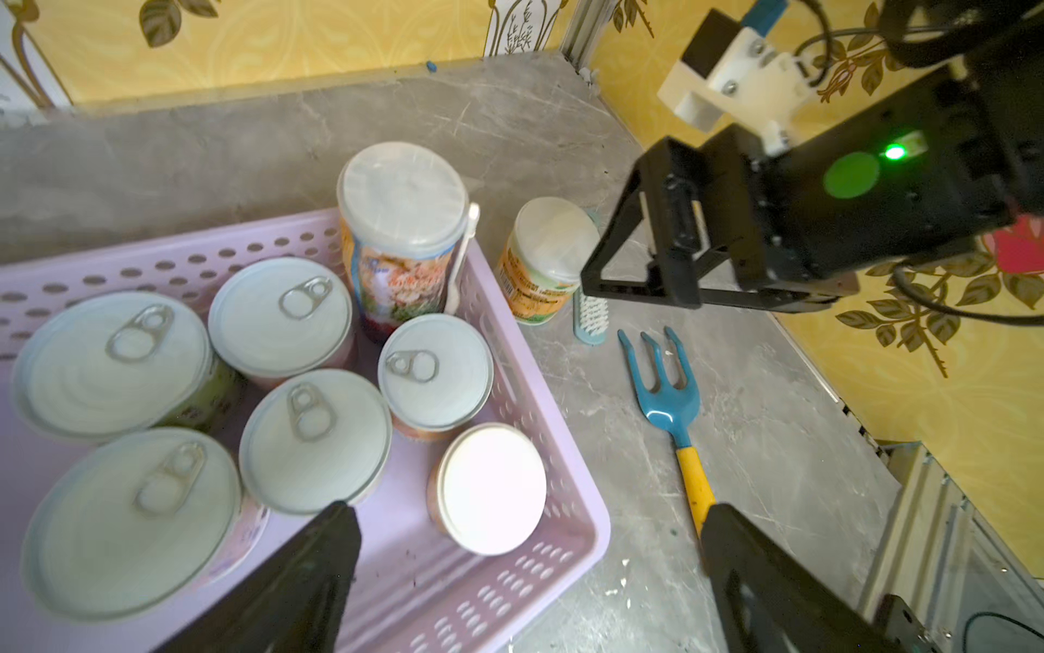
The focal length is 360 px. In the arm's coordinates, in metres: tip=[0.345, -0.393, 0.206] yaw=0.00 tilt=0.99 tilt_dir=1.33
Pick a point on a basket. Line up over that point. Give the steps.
Basket: at (508, 577)
Spot straight below the gripper: (448, 521)
Offset right in the picture ≈ 0.046 m
Offset up in the picture ≈ -0.029 m
Picture right, in the arm's axes = (cos(yaw), sin(yaw)) = (cos(0.00), sin(0.00)) = (1.000, 0.000)
Picture up, in the arm's axes = (-sin(yaw), cos(yaw)) = (0.000, 1.000)
Move = offset right × picture right + offset up × picture up = 0.046 × (1.000, 0.000) + (-0.029) × (0.000, 1.000) = (0.046, -0.029) m
Target = tip + move = (0.345, -0.393) + (0.046, -0.029) = (0.391, -0.422) m
Distance to move = √(0.046² + (-0.029)²) = 0.054 m
Lined up to begin with (within 0.02 m)? 0.054 ≥ 0.02, so no
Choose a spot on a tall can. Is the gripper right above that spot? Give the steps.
Tall can: at (398, 238)
Spot straight below the gripper: (448, 521)
Offset right in the picture ≈ -0.046 m
Offset up in the picture ≈ 0.116 m
Picture right, in the arm's axes = (cos(yaw), sin(yaw)) = (cos(0.00), sin(0.00)) = (1.000, 0.000)
Picture up, in the arm's axes = (-sin(yaw), cos(yaw)) = (0.000, 1.000)
Move = offset right × picture right + offset up × picture up = -0.046 × (1.000, 0.000) + 0.116 × (0.000, 1.000) = (-0.046, 0.116) m
Target = tip + move = (0.345, -0.393) + (-0.046, 0.116) = (0.299, -0.277) m
Distance to move = √((-0.046)² + 0.116²) = 0.125 m
Lined up (within 0.02 m)? 0.125 ≥ 0.02, so no
